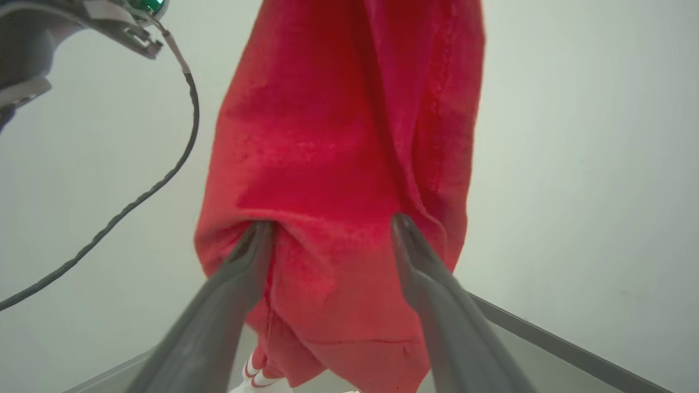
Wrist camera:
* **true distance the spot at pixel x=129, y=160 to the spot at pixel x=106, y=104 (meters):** 0.12
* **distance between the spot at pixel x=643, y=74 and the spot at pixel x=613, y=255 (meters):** 0.29
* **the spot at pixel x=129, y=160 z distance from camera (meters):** 0.64
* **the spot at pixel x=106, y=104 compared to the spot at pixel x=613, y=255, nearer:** spot at pixel x=613, y=255
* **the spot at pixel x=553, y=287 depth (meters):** 0.58
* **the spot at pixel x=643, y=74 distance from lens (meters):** 0.40
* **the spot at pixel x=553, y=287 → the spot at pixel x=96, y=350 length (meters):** 1.06
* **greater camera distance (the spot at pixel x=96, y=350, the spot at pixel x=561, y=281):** spot at pixel x=96, y=350
